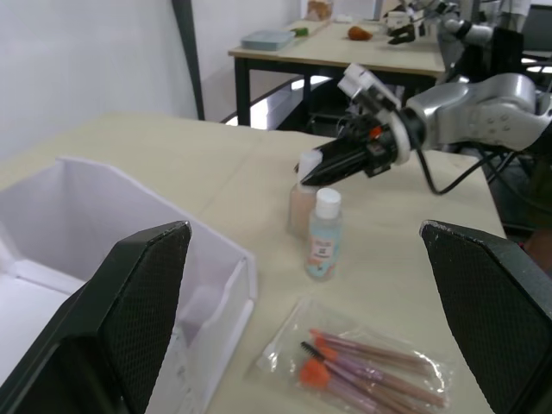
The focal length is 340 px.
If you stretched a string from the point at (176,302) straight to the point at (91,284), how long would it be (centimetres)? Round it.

3 cm

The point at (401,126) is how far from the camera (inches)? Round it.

14 in

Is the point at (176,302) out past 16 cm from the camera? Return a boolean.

false

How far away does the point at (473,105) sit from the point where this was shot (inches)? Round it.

14 in

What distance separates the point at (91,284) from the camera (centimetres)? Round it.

6 cm

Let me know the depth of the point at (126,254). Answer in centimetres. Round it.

7 cm

